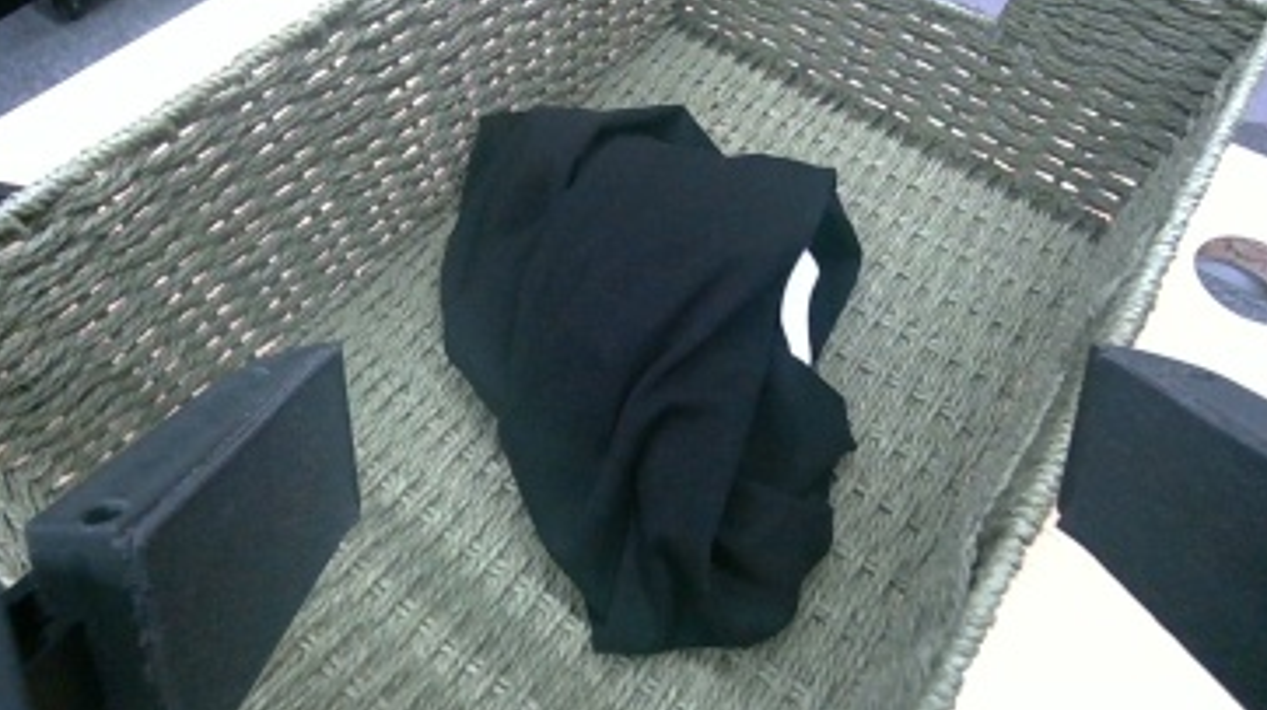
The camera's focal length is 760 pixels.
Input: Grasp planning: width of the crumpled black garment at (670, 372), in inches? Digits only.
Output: 5.0
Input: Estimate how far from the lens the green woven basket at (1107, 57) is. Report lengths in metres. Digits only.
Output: 0.303
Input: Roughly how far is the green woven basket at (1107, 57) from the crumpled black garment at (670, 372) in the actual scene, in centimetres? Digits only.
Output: 22.4
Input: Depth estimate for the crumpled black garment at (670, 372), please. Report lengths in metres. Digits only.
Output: 0.243
